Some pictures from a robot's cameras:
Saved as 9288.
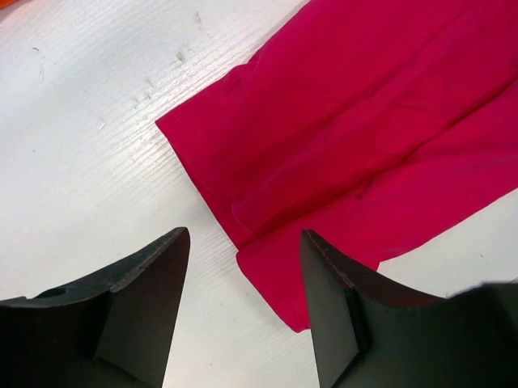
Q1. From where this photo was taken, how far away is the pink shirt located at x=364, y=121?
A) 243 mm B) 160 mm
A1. A)

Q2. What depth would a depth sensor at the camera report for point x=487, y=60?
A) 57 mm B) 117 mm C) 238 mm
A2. C)

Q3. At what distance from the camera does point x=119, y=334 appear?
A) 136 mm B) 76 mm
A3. B)

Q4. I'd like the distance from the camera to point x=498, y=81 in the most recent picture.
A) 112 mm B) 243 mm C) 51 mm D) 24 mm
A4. B)

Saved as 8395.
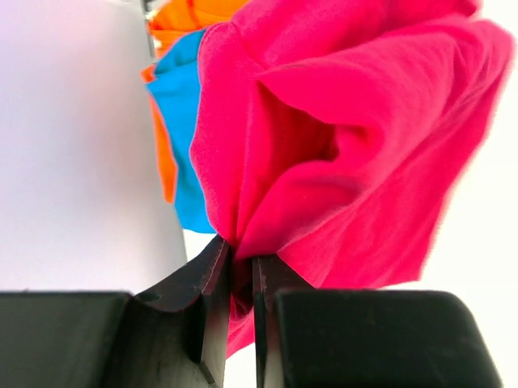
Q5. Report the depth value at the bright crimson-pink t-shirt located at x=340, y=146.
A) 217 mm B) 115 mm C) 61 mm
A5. B)

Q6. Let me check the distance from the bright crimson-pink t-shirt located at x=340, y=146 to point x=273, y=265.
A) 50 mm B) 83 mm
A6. A)

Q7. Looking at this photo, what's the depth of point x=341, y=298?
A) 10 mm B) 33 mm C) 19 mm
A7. B)

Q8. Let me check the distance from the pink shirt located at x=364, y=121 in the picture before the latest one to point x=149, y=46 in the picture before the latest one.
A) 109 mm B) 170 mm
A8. B)

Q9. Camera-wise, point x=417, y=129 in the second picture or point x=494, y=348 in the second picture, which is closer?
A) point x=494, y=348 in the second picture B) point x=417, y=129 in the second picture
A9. B)

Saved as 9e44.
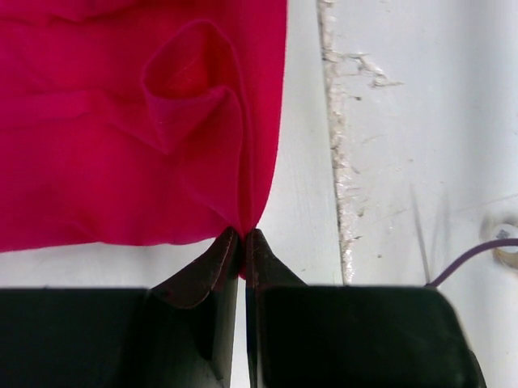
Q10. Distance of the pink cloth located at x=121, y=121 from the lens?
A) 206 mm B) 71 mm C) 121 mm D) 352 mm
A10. A)

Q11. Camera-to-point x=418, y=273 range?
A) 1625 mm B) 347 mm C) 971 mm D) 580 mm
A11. B)

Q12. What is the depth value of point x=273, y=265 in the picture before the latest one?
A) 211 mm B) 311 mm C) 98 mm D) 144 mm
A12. C)

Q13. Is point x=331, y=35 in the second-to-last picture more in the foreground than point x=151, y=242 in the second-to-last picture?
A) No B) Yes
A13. B)

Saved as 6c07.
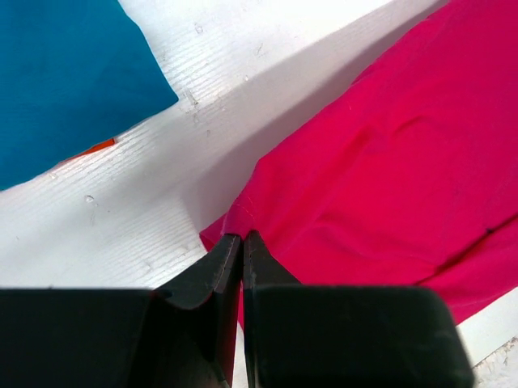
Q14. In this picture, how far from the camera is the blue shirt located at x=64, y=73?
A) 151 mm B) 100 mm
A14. A)

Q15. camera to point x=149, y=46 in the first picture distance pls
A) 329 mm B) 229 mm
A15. B)

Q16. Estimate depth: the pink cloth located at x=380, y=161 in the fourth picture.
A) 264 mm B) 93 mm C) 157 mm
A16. A)

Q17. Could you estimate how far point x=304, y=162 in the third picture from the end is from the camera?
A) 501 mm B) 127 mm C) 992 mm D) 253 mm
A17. B)

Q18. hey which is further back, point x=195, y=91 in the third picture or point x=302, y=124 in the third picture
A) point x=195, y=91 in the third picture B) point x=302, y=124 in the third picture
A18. B)

